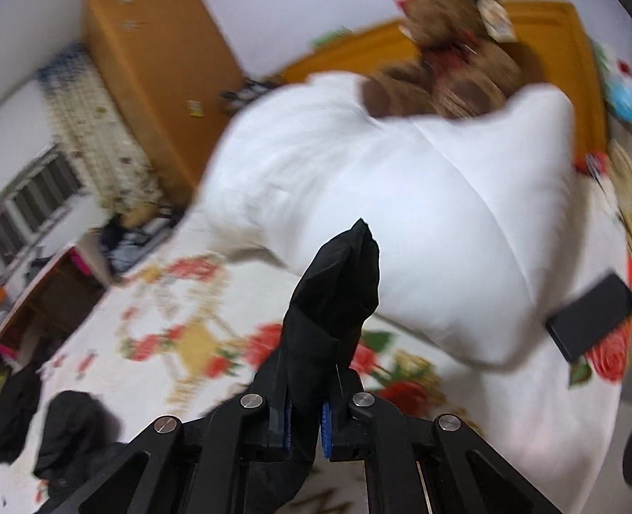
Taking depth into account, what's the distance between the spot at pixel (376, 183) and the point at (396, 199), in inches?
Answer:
1.5
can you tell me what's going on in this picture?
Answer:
a black gripper is holding up a piece of black fabric over a bed with a floral sheet, a big puffy white bundle, a brown teddy bear and a dark phone-like object.
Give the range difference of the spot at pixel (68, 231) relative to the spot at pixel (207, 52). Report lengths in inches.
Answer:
11.0
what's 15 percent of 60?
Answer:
15 percent of 60 is 9.
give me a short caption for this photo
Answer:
gripper holding black cloth above a bed
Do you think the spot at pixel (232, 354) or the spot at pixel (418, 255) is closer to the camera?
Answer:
spot at pixel (418, 255)
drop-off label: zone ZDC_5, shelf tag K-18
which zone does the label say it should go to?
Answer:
it should go to zone ZDC_5.
